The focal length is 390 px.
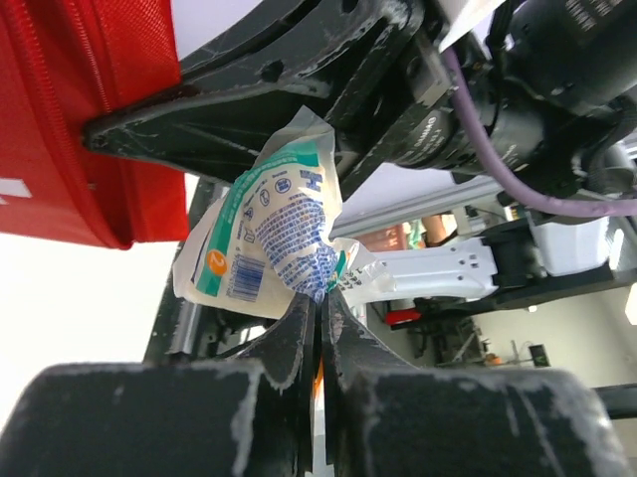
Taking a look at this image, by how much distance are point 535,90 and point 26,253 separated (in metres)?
0.356

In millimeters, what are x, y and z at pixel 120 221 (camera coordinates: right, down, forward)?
(-98, -8, 186)

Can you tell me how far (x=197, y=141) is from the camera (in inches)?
6.05

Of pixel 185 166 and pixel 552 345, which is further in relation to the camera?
pixel 552 345

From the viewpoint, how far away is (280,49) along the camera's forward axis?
12.7cm

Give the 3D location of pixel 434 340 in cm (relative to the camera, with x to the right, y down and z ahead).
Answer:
(121.0, 113.3, 427.5)

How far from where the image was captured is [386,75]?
130mm

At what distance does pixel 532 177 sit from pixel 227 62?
16.6 cm

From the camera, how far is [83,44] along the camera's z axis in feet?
0.385

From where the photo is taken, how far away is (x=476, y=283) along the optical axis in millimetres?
421

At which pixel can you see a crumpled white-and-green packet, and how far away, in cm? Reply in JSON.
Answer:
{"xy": [274, 239], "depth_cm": 12.9}

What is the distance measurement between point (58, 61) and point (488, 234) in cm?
42.9

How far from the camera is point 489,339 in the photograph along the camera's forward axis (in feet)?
13.516

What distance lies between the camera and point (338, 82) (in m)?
0.130

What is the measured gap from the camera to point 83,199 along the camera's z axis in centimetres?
15.3

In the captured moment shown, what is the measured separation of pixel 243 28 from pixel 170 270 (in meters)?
0.350

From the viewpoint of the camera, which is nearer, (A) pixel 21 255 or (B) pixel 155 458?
(B) pixel 155 458

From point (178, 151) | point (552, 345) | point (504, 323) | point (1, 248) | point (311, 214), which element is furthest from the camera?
point (504, 323)
